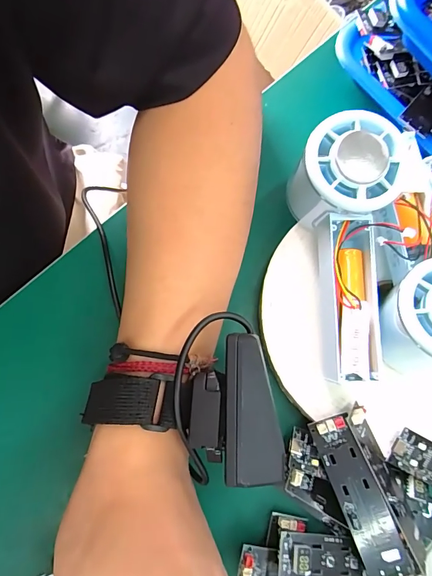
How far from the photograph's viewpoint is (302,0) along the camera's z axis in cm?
77.8

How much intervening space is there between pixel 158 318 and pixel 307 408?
110 millimetres

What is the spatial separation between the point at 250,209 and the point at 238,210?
0.038ft

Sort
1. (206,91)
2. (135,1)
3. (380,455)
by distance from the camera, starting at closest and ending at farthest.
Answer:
(135,1) → (206,91) → (380,455)

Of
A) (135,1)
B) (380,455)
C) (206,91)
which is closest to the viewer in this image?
(135,1)

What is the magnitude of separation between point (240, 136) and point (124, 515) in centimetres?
19.8

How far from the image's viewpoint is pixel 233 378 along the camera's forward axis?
181 millimetres

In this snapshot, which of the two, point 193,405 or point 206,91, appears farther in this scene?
point 206,91

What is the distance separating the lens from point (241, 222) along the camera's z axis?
21.9 centimetres

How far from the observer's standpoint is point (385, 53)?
0.879 feet

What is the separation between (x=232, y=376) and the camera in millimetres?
181

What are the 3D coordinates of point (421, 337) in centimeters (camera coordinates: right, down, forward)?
(10.3, 2.5, 18.7)

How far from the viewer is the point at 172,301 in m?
0.195

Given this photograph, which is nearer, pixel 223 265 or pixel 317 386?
pixel 223 265

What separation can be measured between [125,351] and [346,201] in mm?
142

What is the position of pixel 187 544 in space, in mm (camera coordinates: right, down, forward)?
(-12, 112, 164)

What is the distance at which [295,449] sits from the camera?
0.221 metres

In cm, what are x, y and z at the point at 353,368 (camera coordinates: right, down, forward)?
(7.7, 4.5, 20.9)

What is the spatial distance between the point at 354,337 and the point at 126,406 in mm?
128

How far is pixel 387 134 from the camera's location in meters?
0.208

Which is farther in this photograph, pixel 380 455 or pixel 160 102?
pixel 380 455

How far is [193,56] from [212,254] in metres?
0.101

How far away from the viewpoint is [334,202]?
0.205m
